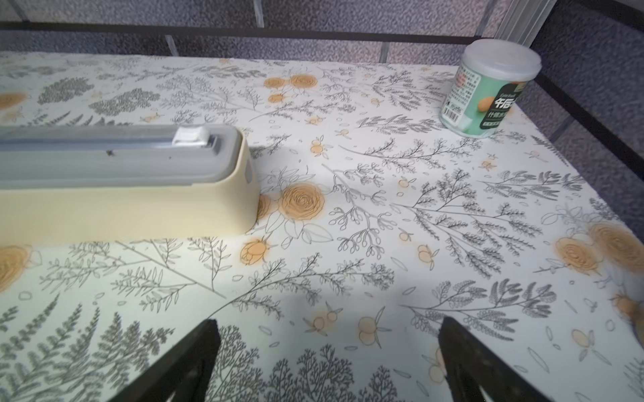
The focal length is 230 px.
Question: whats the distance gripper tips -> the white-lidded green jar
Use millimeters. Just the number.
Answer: 259

